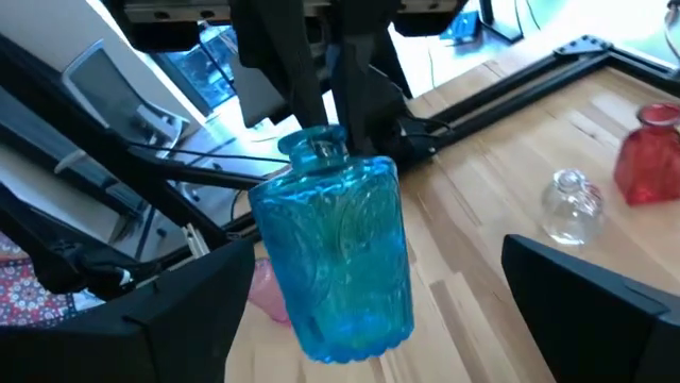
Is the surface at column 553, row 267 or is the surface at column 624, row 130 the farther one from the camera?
The surface at column 624, row 130.
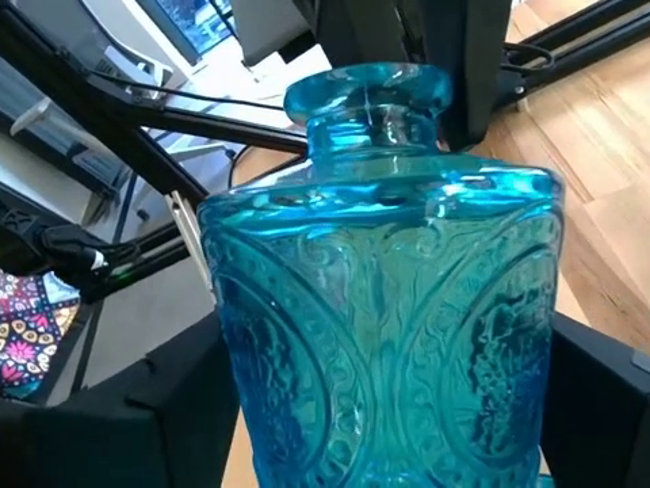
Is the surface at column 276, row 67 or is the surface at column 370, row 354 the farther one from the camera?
The surface at column 276, row 67.
